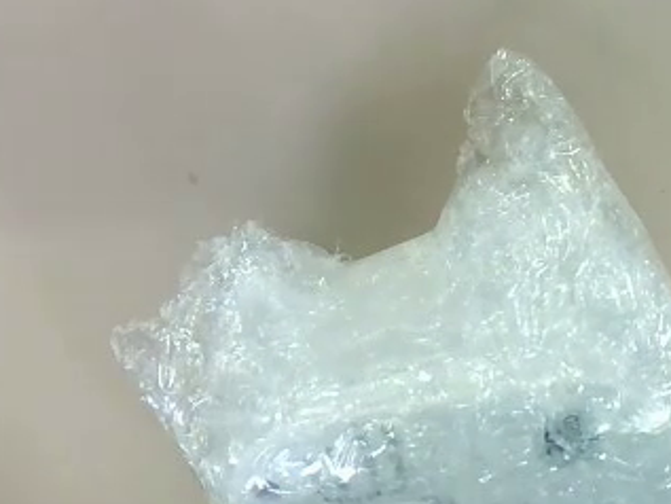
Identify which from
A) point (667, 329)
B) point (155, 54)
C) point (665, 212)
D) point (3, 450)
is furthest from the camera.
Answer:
point (3, 450)

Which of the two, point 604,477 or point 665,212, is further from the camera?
point 665,212

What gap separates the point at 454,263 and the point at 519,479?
3.2cm

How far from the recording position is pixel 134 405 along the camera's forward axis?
360 mm

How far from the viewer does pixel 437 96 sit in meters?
0.277

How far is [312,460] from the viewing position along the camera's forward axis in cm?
10.3

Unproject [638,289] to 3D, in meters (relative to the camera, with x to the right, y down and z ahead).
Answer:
(0.042, 0.005, 0.100)

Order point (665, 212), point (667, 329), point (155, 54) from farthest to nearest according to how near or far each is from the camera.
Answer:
point (155, 54), point (665, 212), point (667, 329)

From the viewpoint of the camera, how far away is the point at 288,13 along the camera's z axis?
0.914 feet

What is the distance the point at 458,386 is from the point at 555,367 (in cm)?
1.3

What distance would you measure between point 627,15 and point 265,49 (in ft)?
0.442

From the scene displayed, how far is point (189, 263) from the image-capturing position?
1.068 feet

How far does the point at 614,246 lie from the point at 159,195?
244 mm

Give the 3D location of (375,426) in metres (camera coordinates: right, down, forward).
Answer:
(0.005, 0.023, 0.100)

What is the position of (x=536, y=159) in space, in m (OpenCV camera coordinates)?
(0.029, -0.014, 0.108)

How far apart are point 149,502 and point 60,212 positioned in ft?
0.520

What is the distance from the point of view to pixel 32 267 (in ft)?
1.137

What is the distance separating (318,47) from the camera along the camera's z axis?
0.281m

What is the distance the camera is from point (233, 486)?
4.19 inches

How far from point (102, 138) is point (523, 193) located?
0.246 metres

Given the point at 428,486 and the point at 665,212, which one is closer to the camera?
the point at 428,486

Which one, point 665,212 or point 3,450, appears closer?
point 665,212

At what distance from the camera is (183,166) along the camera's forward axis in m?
0.311
